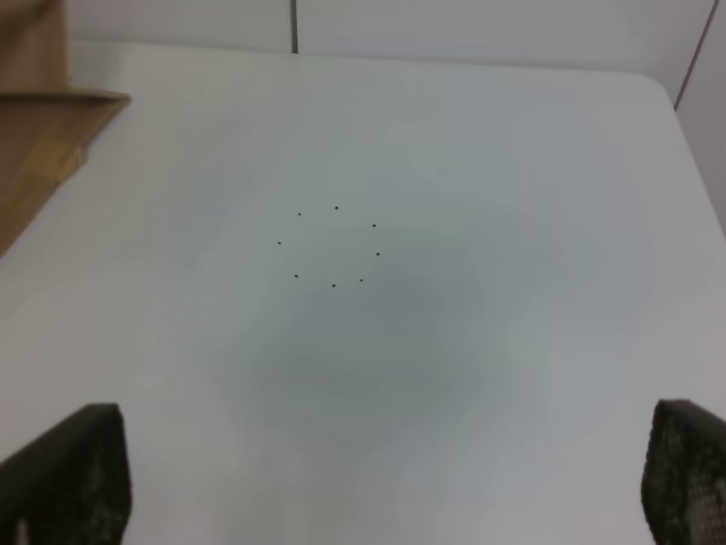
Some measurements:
Could you work out the distance between the surface at (706, 40) and the bag seen at (45, 148)?
63.1 cm
Work out how far the surface at (437, 397) is from the camera's viewpoint.
44.0 cm
The surface at (706, 40) — depth?
69.5 cm
What's the camera's distance to the bag seen at (45, 148)?
59.0 cm
The surface at (467, 328) — depth?
47.9 cm
Depth to the surface at (469, 299), please.
49.7 cm
Which lies at the greater depth: the surface at (530, 60) or the surface at (306, 324)?
The surface at (530, 60)
